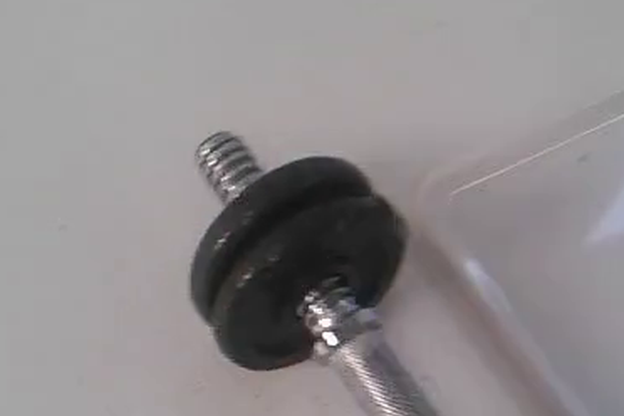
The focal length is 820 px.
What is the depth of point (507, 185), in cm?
45.9
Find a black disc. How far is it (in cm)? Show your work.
Position in the image: (346, 239)
Edge pixels: (222, 348), (393, 210)
Span in pixels = √((393 − 222)² + (348 − 210)²) = 220 px
Physical span ≈ 9.2 cm
Distance = focal length × physical span ÷ span in pixels = 820 × 9.2 ÷ 220 = 34.3 cm
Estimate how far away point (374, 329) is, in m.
0.348
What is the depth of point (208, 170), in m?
0.376
